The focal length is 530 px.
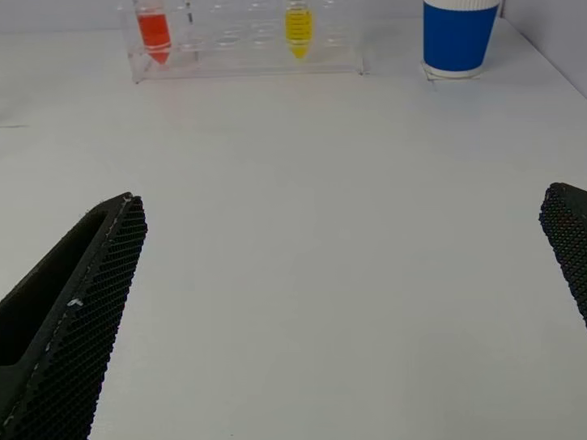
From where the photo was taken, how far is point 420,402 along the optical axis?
0.778ft

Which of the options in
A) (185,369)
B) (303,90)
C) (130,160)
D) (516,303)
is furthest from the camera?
(303,90)

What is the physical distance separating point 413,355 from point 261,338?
0.251ft

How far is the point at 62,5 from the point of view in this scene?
0.671 metres

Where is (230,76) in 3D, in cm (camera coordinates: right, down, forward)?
(-6.4, -14.7, 54.3)

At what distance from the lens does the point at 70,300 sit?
3.56 inches

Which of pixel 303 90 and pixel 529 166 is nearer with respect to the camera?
pixel 529 166

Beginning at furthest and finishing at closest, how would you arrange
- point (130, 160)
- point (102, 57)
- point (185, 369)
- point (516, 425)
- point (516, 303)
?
point (102, 57) > point (130, 160) > point (516, 303) > point (185, 369) > point (516, 425)

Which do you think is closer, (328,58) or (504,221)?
(504,221)

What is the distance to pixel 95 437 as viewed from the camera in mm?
230

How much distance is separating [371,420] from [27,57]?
585 millimetres

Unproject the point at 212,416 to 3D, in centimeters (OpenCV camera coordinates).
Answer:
(-3.6, 8.9, 23.7)

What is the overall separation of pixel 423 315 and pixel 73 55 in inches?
20.66

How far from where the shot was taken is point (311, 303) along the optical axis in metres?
0.289

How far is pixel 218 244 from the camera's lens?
0.332 m

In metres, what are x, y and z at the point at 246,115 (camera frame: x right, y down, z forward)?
(-0.041, -0.093, 0.472)

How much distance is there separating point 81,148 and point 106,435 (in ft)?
0.902

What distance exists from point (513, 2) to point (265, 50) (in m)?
0.322

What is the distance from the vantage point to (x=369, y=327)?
0.898 feet

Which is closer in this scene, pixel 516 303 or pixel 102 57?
pixel 516 303

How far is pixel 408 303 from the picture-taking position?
0.286 meters

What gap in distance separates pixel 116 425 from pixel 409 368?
13.7cm

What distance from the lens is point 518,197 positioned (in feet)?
1.175
